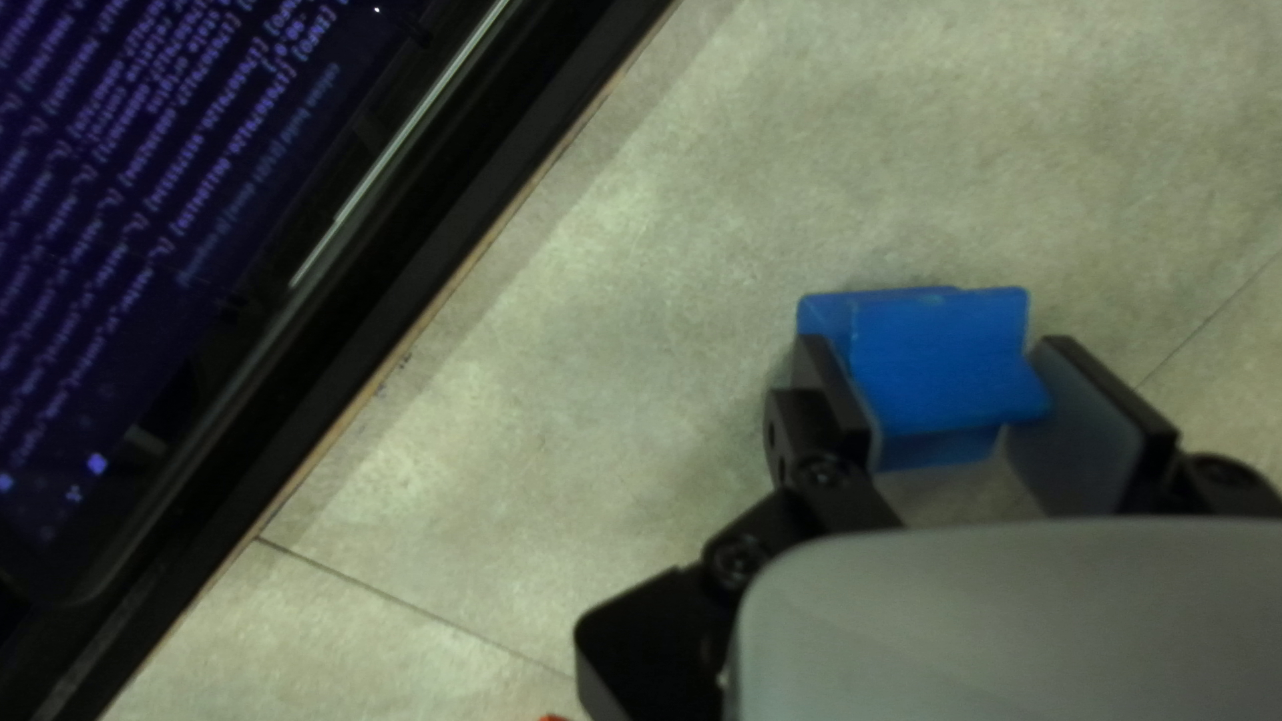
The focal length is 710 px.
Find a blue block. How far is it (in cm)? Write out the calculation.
Location: (928, 341)
Edge pixels: (916, 289), (934, 465)
Size in pixels = sqrt((934 - 916)**2 + (465 - 289)**2) = 177 px
Real size ~ 3.8 cm
Depth = focal length * real size / size in pixels = 710 * 3.8 / 177 = 15.2 cm
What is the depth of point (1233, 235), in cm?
19.1
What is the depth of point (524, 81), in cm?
13.3
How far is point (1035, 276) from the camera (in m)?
0.181
